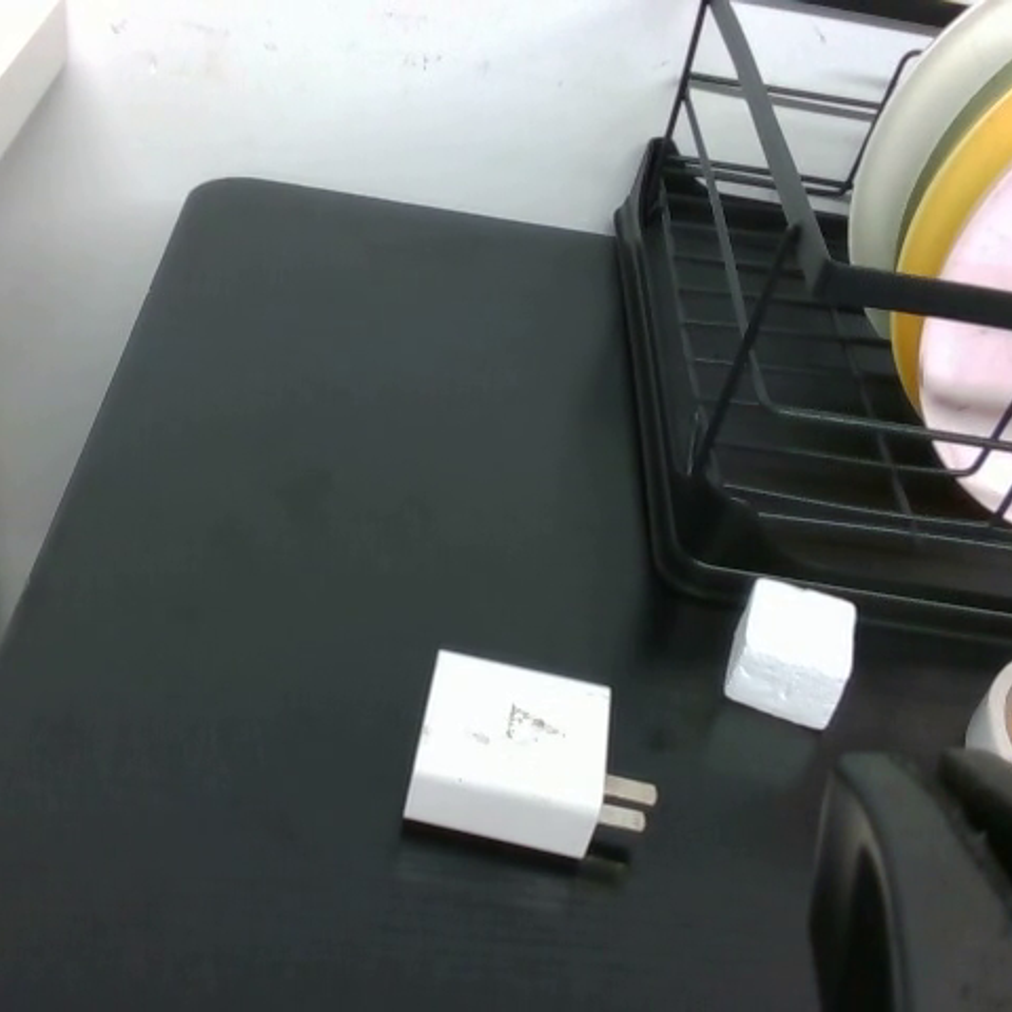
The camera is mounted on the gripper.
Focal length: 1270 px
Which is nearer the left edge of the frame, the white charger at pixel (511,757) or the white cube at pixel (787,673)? the white charger
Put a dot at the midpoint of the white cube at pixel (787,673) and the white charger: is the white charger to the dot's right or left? left
